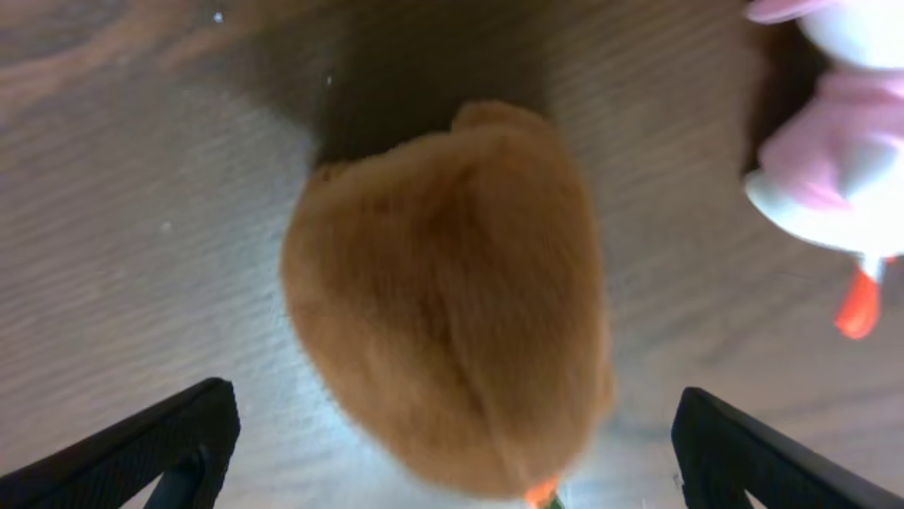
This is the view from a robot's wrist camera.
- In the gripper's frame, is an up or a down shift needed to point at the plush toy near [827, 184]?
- Shift up.
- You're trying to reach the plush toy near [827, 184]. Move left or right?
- Confirmed: right.
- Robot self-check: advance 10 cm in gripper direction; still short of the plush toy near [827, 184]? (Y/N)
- N
